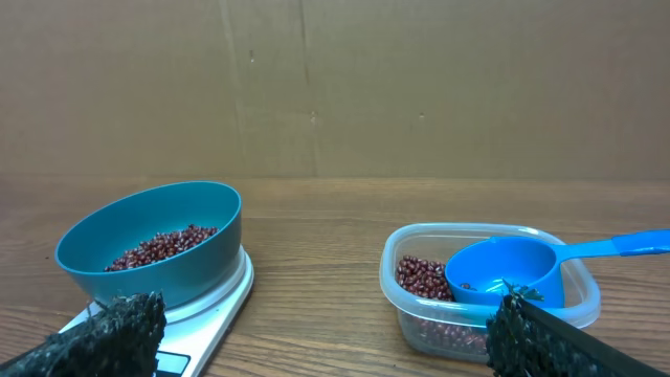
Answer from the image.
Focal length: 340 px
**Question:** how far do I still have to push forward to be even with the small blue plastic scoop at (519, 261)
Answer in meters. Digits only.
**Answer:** 0.176

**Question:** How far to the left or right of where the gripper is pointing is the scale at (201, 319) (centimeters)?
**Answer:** left by 12.2

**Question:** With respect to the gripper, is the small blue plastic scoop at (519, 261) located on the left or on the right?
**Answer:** right

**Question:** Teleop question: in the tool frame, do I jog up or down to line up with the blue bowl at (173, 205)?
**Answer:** down

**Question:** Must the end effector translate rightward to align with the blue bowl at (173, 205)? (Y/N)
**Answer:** N

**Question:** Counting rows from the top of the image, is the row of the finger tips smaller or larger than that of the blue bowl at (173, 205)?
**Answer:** larger

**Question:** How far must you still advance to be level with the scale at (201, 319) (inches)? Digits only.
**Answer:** 6.4

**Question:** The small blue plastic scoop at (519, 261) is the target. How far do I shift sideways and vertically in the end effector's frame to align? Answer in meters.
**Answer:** right by 0.166 / down by 0.114

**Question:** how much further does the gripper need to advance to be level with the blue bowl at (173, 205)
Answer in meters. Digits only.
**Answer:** 0.289

